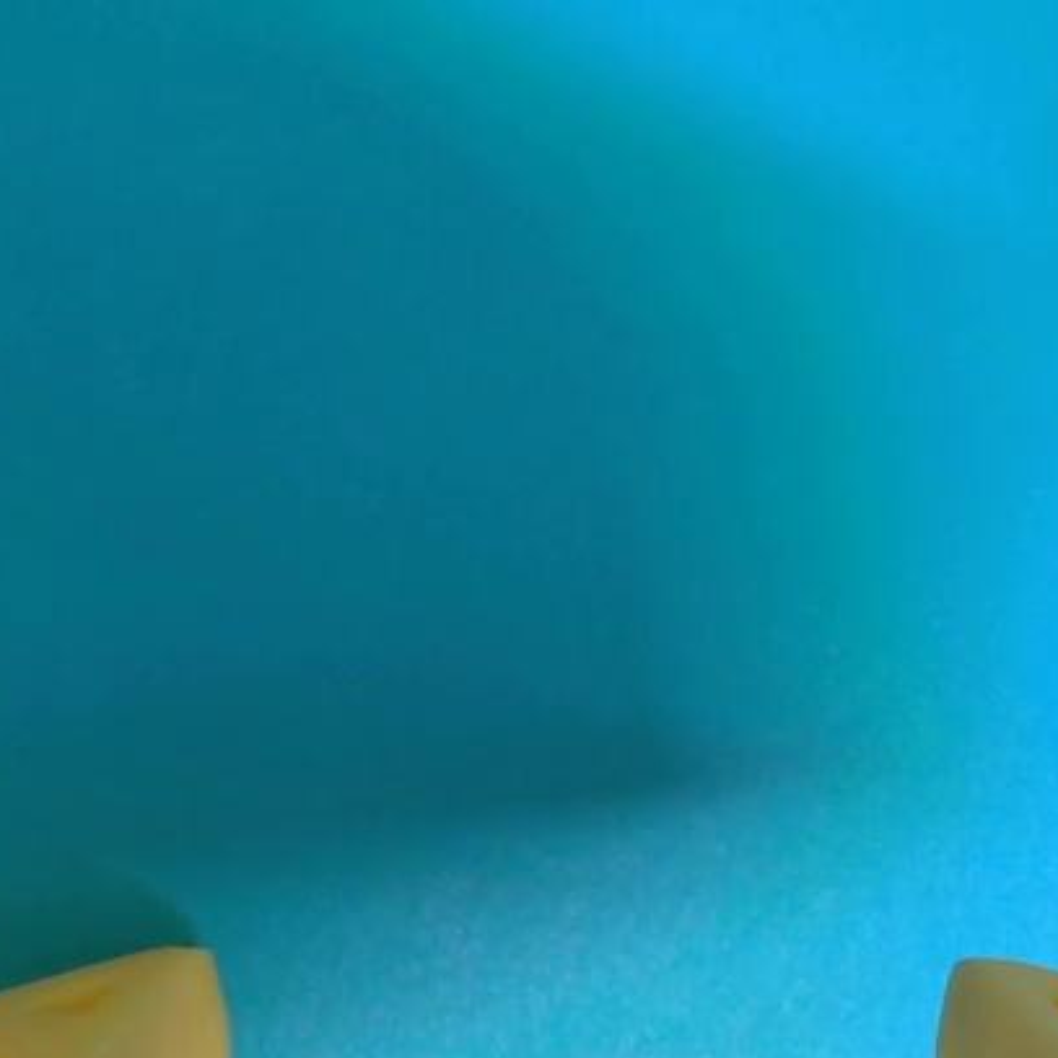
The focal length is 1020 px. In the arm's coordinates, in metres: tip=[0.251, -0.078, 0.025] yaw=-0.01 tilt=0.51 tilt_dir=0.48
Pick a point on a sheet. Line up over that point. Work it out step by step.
Sheet: at (592, 519)
Spot straight below the gripper: (517, 928)
Gap right in the image: about 0.008 m
Gap up in the image: about 0.043 m
Image right, in the arm's axes = (cos(yaw), sin(yaw)) = (cos(-0.01), sin(-0.01)) = (1.000, -0.010)
Image up, in the arm's axes = (-sin(yaw), cos(yaw)) = (0.010, 1.000)
Move = gap right * image right + gap up * image up = 0.008 * (1.000, -0.010) + 0.043 * (0.010, 1.000) = (0.008, 0.043) m
Target = tip + move = (0.251, -0.078) + (0.008, 0.043) = (0.259, -0.035) m
Length of the move = sqrt(0.008^2 + 0.043^2) = 0.044 m
Already lined up (within 0.02 m)? 0.044 >= 0.02, so no
